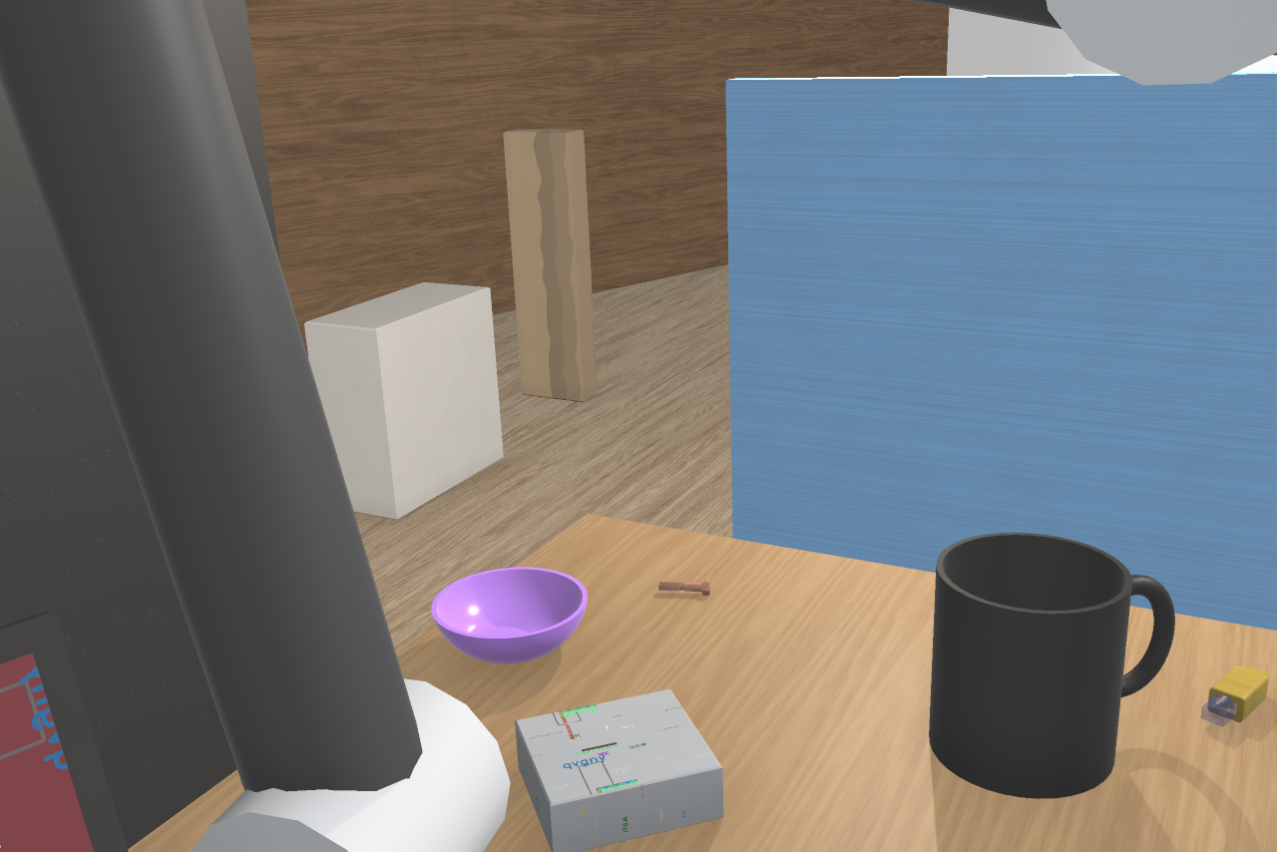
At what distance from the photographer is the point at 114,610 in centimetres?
88.8

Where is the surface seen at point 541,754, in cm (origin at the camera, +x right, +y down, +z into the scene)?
(-4.5, 15.2, 57.0)

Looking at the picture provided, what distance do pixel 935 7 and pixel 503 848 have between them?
18.324ft

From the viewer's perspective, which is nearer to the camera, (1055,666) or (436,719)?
(436,719)

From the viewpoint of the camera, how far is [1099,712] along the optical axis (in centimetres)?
56.2

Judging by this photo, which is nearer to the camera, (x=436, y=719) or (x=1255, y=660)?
(x=436, y=719)

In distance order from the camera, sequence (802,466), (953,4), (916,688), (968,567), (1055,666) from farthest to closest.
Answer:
(802,466), (916,688), (968,567), (1055,666), (953,4)

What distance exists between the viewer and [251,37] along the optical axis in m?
3.605

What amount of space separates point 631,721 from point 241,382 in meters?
0.307

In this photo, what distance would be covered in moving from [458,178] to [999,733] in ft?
12.473

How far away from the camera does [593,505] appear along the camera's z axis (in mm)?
2653

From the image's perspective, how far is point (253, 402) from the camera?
1.163ft

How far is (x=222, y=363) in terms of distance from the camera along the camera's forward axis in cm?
34.9

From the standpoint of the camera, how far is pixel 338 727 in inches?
14.96

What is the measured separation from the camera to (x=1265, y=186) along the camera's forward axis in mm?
905

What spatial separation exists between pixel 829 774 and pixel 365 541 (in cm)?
203.3

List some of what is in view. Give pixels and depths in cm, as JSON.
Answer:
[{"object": "bowl", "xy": [510, 613], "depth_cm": 75.1}, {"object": "box", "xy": [618, 771], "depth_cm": 55.5}]

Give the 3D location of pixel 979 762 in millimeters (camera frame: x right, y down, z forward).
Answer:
(160, 158, 576)
